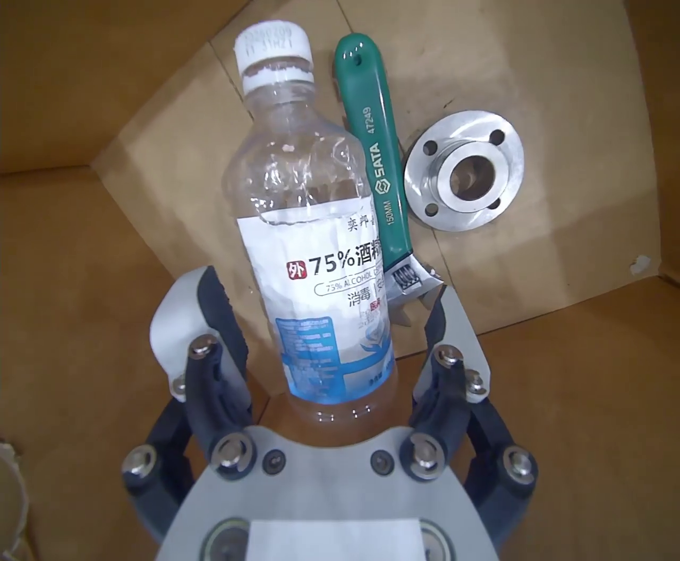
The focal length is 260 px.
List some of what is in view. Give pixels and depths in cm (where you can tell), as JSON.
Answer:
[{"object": "green-handled wrench", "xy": [371, 153]}, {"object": "white cap", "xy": [275, 44]}, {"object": "steel flange", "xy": [464, 169], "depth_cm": 14.4}]

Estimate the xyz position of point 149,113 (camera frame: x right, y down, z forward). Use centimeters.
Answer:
(-11.7, -10.9, 15.4)

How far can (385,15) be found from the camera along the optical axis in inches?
4.60

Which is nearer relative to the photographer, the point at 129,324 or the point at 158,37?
the point at 158,37

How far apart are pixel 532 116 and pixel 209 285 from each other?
0.184 meters

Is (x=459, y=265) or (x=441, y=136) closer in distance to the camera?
(x=441, y=136)

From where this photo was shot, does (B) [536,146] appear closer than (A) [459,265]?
Yes

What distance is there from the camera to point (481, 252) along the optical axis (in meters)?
0.165

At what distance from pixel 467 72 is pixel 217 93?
13.9 centimetres

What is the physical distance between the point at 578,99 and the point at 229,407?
0.708 feet

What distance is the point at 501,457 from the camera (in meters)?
0.068

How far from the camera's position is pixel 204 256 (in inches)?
7.68

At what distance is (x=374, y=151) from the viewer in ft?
0.447

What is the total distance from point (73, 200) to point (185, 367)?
16.6 centimetres

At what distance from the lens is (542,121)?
12.8 cm

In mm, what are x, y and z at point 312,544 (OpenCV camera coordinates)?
(-4, 53, 48)

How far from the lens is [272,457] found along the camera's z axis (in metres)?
0.061

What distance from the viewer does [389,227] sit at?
0.498 feet
